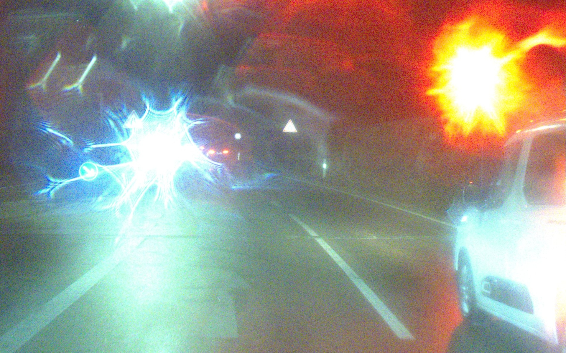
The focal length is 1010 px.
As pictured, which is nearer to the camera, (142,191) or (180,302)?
(180,302)

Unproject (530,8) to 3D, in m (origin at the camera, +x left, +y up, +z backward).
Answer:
(-7.37, 4.84, -29.88)

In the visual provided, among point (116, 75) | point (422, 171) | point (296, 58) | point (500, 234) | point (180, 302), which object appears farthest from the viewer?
point (296, 58)

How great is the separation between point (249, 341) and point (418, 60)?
128ft

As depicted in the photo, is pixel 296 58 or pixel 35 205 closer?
pixel 35 205

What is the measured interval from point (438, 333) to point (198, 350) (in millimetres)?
2085

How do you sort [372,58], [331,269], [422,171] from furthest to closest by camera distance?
[372,58], [422,171], [331,269]

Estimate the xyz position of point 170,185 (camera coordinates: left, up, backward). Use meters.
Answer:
(3.66, -0.41, -33.43)

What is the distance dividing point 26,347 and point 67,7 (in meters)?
26.1

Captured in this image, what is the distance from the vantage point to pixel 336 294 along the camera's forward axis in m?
10.8

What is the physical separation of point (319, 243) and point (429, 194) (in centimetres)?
1283

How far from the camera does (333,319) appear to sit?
9.15 meters

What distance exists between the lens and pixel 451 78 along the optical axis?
4249cm

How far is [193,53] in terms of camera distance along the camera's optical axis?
135 ft

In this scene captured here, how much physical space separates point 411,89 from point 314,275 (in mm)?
38241

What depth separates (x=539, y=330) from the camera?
22.8 feet

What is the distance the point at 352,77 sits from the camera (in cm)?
5974

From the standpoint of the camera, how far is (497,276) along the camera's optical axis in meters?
8.14

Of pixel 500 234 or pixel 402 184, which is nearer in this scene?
pixel 500 234

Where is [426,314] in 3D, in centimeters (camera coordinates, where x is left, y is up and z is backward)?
(-136, -131, -941)

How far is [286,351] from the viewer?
7.85 meters

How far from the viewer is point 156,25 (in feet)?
133

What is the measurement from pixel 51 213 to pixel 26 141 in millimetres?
2472
